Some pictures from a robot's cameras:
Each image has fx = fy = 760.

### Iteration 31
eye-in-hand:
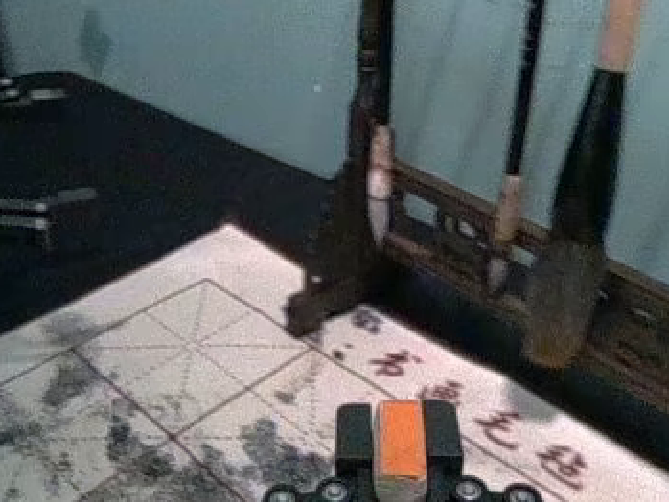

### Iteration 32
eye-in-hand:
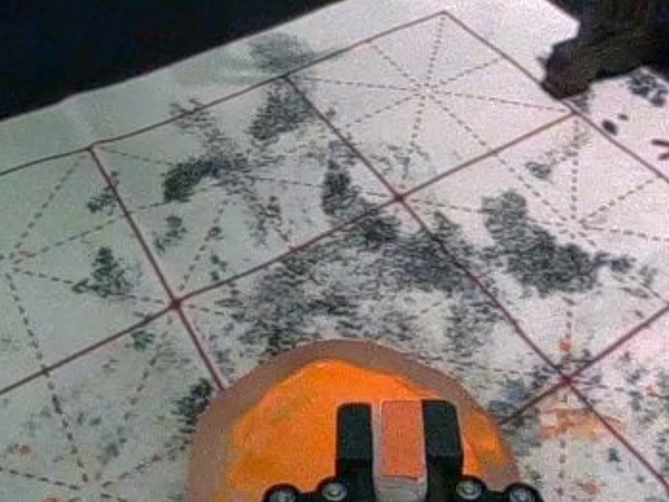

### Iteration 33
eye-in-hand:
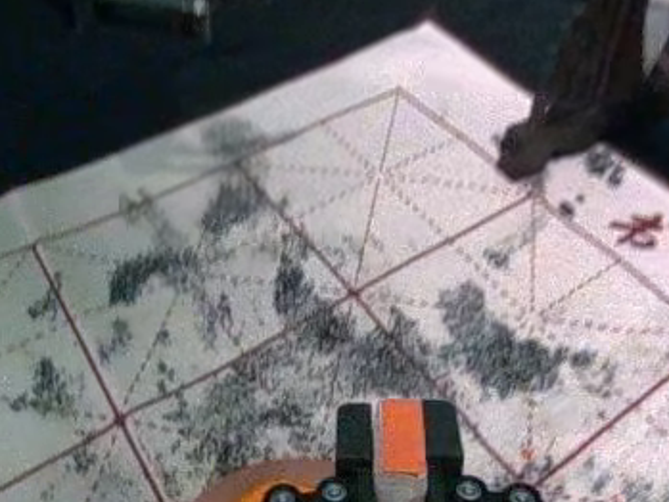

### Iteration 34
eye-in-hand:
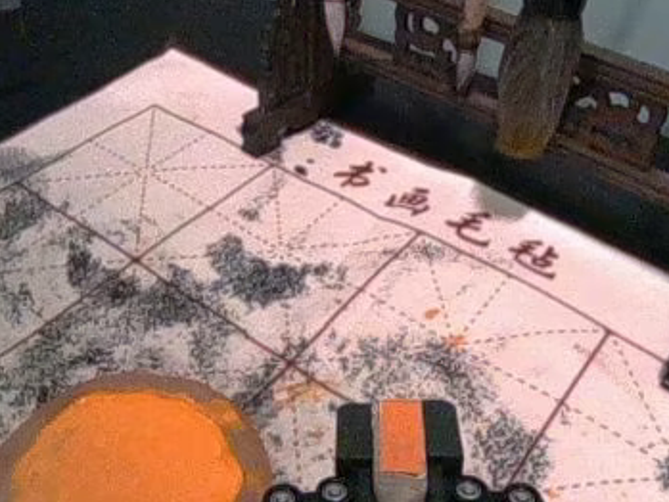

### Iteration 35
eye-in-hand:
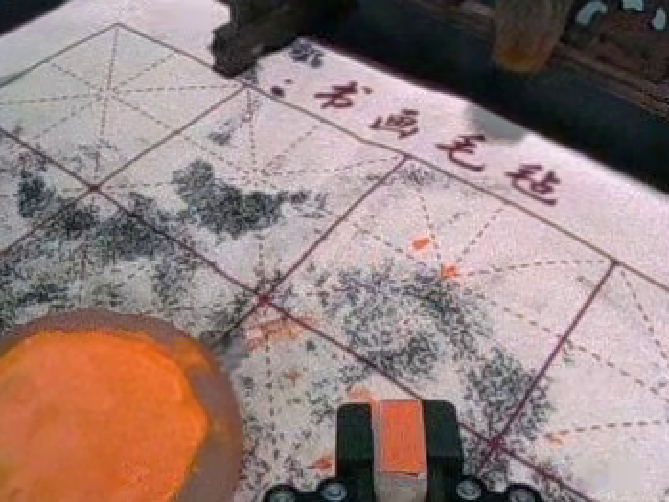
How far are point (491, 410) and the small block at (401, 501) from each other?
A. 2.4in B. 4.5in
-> B
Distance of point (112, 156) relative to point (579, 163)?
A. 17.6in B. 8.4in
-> B
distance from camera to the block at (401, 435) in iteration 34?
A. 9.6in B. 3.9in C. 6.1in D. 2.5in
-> C
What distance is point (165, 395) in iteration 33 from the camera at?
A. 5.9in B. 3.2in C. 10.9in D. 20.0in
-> C
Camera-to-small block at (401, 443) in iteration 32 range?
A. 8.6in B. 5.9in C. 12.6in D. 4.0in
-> B
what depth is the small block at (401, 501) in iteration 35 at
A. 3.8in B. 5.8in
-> B
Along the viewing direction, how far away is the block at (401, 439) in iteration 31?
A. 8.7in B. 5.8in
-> B
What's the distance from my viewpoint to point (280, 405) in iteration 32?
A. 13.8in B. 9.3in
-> B
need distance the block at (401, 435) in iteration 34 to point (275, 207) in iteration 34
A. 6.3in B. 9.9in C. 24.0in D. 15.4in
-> B
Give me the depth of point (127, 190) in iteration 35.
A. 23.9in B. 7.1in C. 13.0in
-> C
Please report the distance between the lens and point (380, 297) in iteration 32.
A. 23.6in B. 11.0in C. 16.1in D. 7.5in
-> B
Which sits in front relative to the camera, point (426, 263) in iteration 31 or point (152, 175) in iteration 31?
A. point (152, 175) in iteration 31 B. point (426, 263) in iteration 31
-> B
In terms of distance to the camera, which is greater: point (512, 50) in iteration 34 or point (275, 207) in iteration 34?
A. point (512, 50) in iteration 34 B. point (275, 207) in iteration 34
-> B
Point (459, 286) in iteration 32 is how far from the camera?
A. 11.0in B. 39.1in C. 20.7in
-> A
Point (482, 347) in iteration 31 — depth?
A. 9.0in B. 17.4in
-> B
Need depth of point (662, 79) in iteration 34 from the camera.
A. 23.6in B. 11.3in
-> B
